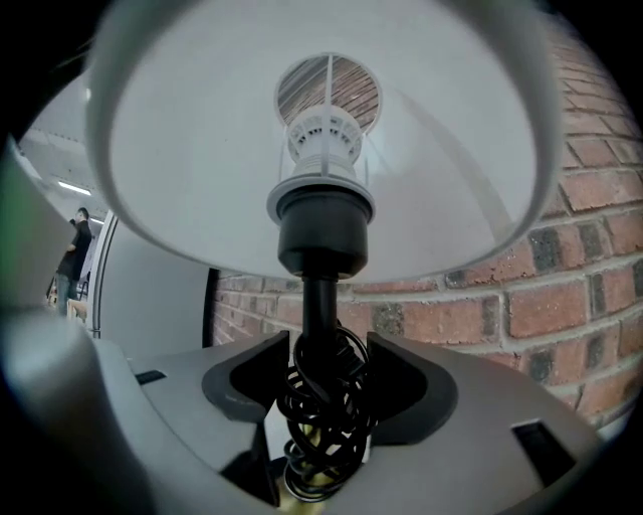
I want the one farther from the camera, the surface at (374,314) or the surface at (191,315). The surface at (191,315).
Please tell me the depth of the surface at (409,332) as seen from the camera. 15 centimeters.
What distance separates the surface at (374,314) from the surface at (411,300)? 5 centimeters.
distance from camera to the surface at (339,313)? 21 centimeters.
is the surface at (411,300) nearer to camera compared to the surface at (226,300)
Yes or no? Yes.
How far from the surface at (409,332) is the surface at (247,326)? 42 centimeters.
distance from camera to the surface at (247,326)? 39 centimeters.
